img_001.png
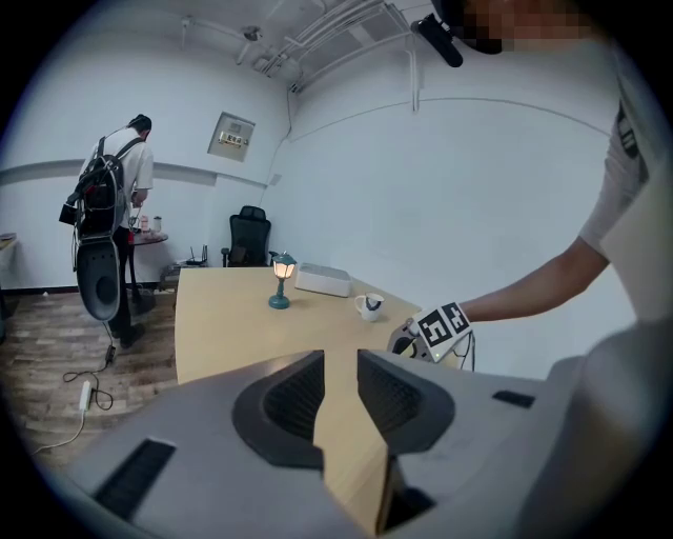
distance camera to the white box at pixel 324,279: 0.710 m
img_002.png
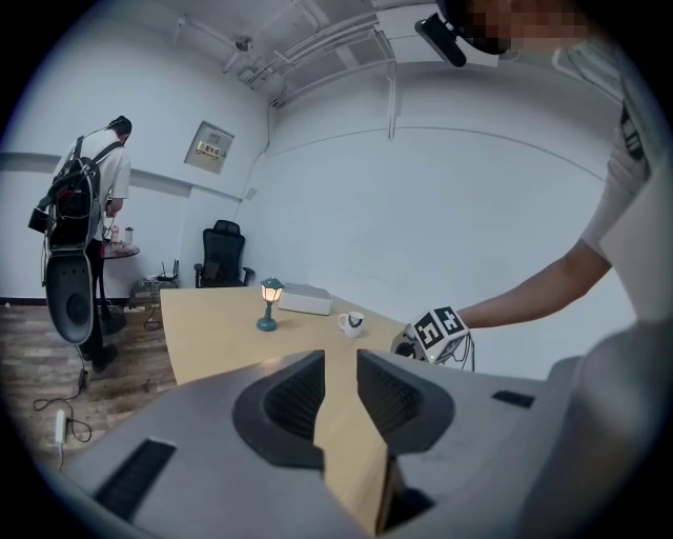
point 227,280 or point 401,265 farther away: point 227,280
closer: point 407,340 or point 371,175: point 407,340
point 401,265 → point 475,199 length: 0.625 m
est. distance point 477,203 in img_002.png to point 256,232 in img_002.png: 2.120 m
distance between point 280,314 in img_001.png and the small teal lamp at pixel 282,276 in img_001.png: 0.124 m
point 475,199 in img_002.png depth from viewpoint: 0.719 m
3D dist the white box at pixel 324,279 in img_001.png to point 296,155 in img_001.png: 1.778 m
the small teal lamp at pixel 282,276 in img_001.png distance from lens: 0.494 m
